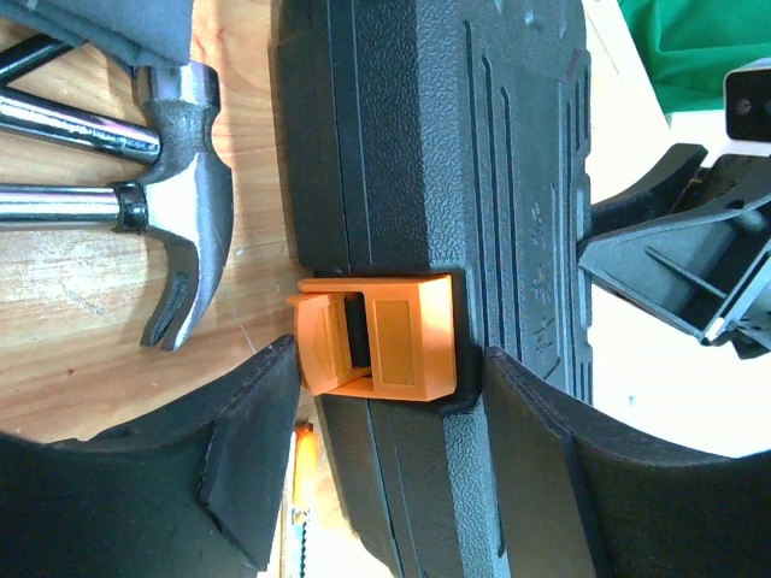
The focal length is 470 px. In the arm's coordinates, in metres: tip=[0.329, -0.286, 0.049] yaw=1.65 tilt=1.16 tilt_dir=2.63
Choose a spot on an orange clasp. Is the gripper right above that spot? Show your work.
Orange clasp: at (380, 338)
Where the gripper would land: (390, 351)
Gap right in the image ≈ -0.011 m
Gap up in the image ≈ 0.006 m
Image right, in the arm's axes = (cos(yaw), sin(yaw)) = (cos(1.65), sin(1.65)) = (-0.079, 0.997)
Image up, in the arm's axes = (-sin(yaw), cos(yaw)) = (-0.997, -0.079)
Move = gap right · image right + gap up · image up = -0.011 · (-0.079, 0.997) + 0.006 · (-0.997, -0.079) = (-0.005, -0.011) m
Target = tip + move = (0.329, -0.286) + (-0.005, -0.011) = (0.324, -0.297) m
Length of the move = √((-0.005)² + (-0.011)²) = 0.012 m
Lined up (within 0.02 m)? 0.012 < 0.02, so yes
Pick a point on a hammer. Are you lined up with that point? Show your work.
Hammer: at (194, 205)
Where the gripper would land: (390, 351)
Gap right in the image ≈ -0.054 m
Gap up in the image ≈ 0.041 m
Image right, in the arm's axes = (cos(yaw), sin(yaw)) = (cos(1.65), sin(1.65)) = (-0.079, 0.997)
Image up, in the arm's axes = (-sin(yaw), cos(yaw)) = (-0.997, -0.079)
Move = gap right · image right + gap up · image up = -0.054 · (-0.079, 0.997) + 0.041 · (-0.997, -0.079) = (-0.037, -0.057) m
Target = tip + move = (0.329, -0.286) + (-0.037, -0.057) = (0.292, -0.343) m
Length of the move = √((-0.037)² + (-0.057)²) = 0.068 m
Lined up (within 0.02 m)? 0.068 ≥ 0.02, so no
